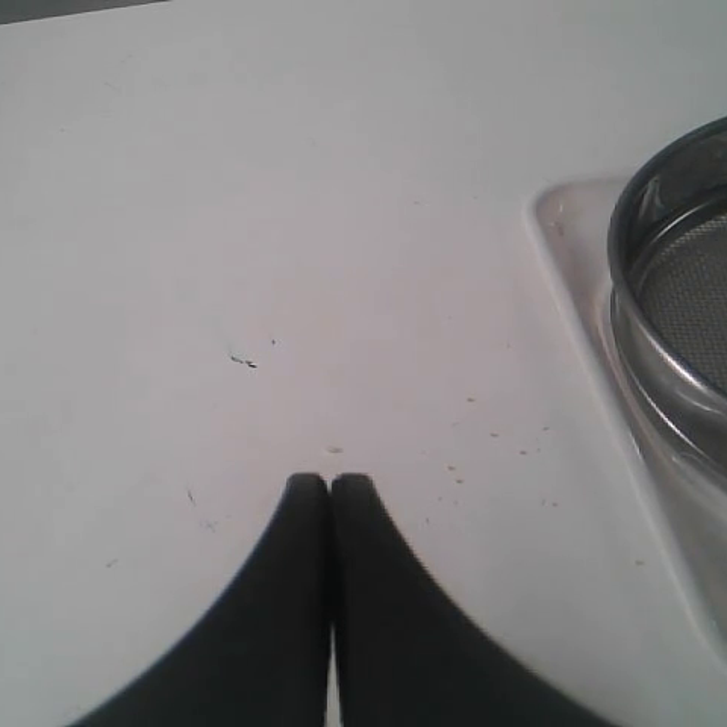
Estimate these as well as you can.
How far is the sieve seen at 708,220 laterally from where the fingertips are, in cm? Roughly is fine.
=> right by 17 cm
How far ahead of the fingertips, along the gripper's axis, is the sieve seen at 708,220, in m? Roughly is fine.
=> 0.23 m
